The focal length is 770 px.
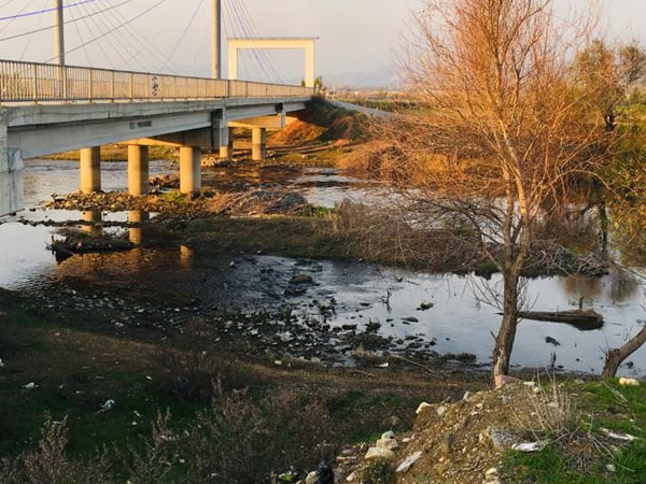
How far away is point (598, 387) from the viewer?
8.79 m

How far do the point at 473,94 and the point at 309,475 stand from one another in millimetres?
6555

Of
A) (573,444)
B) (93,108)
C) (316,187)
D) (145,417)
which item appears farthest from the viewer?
(316,187)

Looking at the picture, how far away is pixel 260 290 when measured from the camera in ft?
68.3

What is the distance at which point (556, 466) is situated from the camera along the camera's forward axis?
633cm

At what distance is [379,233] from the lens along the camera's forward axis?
1212cm

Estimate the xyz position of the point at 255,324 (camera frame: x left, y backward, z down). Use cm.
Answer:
(154, -1744, 188)

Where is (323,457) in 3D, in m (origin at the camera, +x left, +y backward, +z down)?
(0.00, -8.49, 2.39)

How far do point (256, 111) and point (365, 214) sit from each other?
37.9 metres

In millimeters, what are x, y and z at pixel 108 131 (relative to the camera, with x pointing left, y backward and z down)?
(7005, -24773, -3599)

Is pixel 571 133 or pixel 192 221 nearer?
pixel 571 133

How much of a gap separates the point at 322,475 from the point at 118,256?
1799 cm

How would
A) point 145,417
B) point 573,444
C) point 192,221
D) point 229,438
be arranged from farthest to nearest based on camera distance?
1. point 192,221
2. point 145,417
3. point 229,438
4. point 573,444

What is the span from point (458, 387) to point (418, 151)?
4062 millimetres

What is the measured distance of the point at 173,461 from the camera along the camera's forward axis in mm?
8262

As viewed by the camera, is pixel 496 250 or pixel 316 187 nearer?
pixel 496 250

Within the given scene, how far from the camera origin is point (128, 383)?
468 inches

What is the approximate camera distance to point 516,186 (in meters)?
12.5

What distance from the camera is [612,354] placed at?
1197 centimetres

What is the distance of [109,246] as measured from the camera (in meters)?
25.3

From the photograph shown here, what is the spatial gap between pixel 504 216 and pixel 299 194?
22.7 metres

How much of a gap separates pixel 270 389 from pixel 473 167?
195 inches
